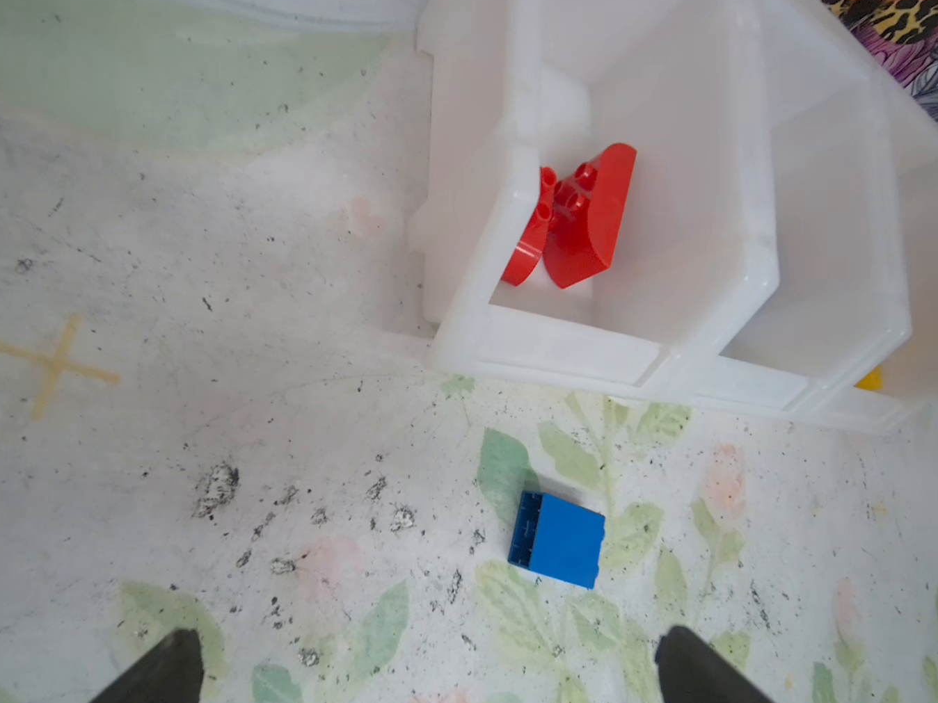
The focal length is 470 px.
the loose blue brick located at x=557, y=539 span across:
4.0 cm
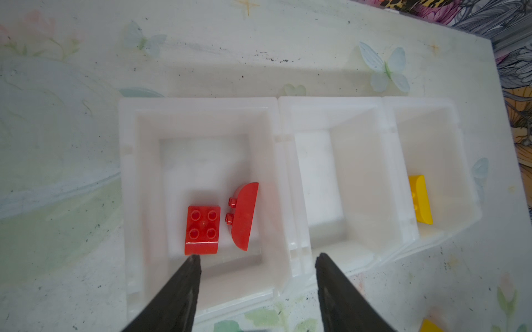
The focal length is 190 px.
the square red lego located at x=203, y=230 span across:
3.1 cm
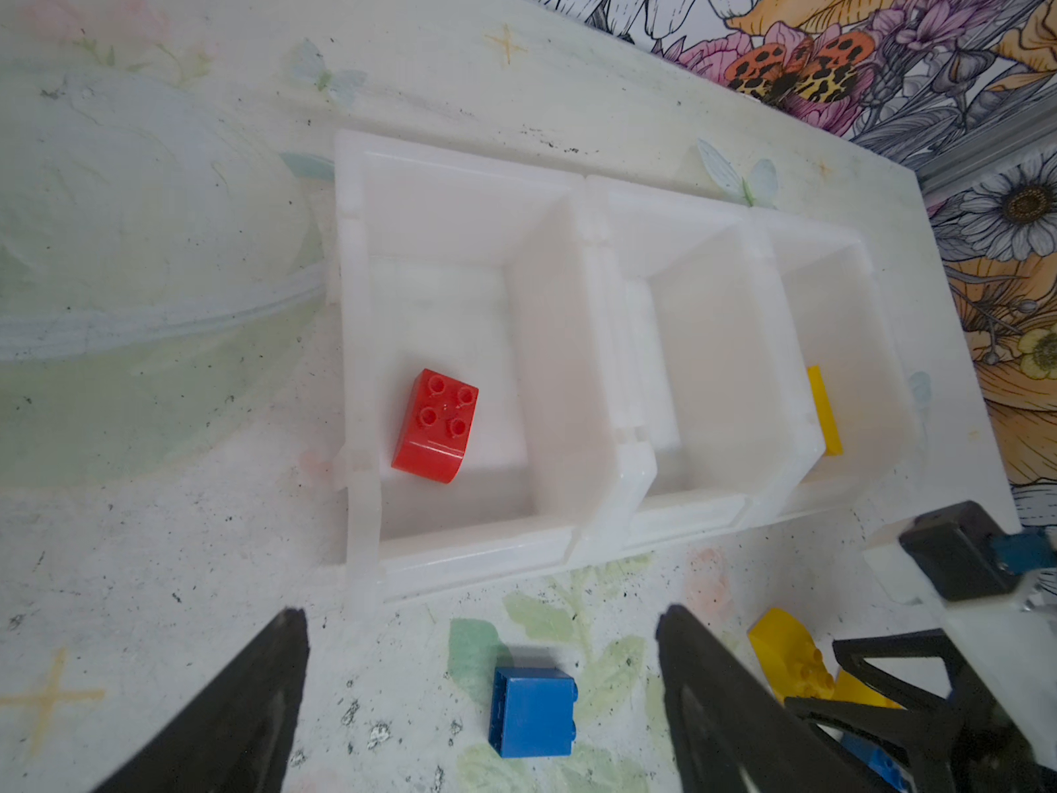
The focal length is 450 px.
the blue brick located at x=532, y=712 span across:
4.0 cm
